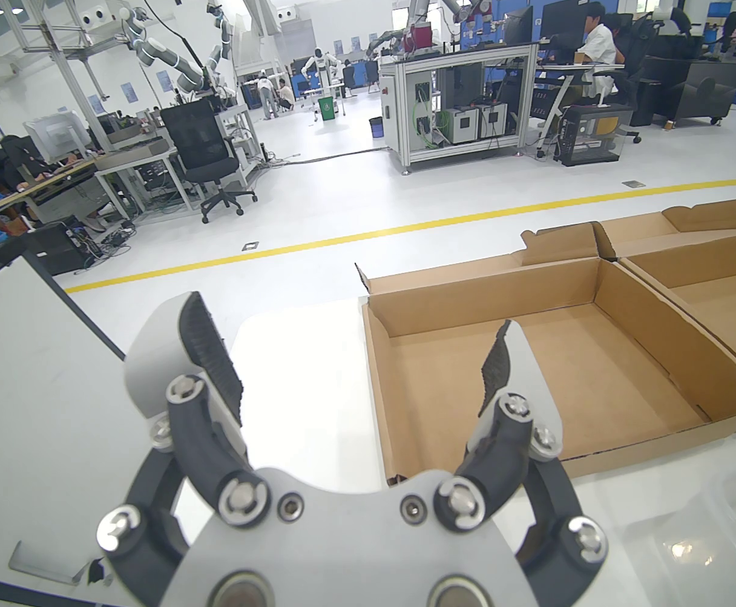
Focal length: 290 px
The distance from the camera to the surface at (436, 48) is 2.580 m.
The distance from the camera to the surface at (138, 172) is 3.271 m.
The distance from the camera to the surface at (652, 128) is 3.084 m.
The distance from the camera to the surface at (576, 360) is 0.337 m.
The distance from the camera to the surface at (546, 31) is 2.525 m.
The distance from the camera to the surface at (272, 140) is 4.603 m.
